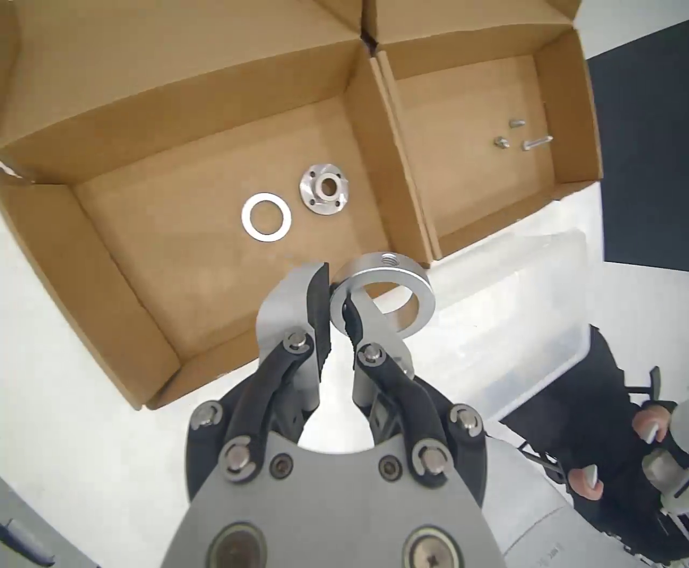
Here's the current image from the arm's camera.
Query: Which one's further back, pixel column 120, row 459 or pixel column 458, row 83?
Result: Pixel column 458, row 83.
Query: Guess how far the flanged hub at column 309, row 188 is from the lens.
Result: About 28.3 centimeters.
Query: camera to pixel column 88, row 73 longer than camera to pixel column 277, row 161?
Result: No.
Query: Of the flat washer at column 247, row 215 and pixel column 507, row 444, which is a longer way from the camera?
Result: Pixel column 507, row 444.
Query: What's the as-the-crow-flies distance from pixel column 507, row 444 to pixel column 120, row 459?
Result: About 62.5 centimeters.
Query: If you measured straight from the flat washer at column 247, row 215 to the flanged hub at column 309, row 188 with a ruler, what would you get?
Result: About 7.3 centimeters.
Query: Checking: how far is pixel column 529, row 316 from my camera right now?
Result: About 45.0 centimeters.
